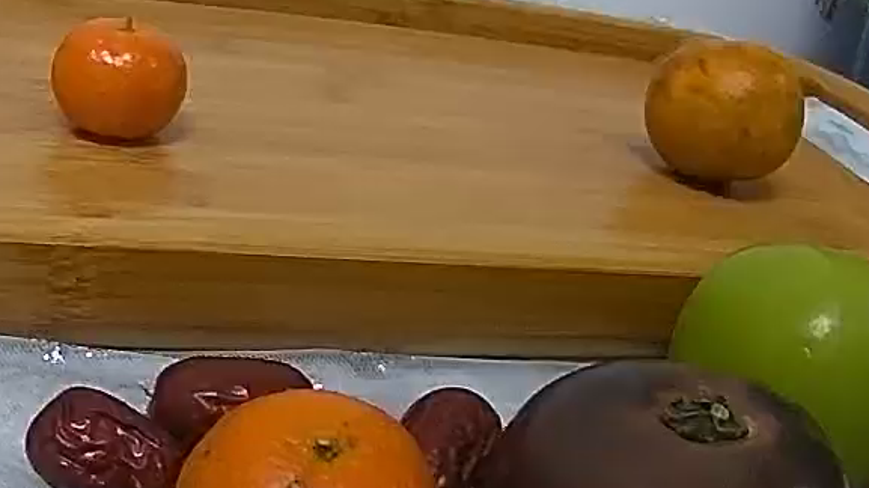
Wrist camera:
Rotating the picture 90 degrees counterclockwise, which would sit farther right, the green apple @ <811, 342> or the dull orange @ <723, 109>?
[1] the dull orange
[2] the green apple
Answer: [2] the green apple
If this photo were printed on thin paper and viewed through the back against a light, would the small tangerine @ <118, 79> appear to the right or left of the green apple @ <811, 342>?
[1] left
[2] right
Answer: [2] right
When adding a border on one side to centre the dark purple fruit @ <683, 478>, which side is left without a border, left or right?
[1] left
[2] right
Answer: [1] left
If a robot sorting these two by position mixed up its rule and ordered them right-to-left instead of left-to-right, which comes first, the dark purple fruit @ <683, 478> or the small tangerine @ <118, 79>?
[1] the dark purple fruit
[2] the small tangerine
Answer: [1] the dark purple fruit
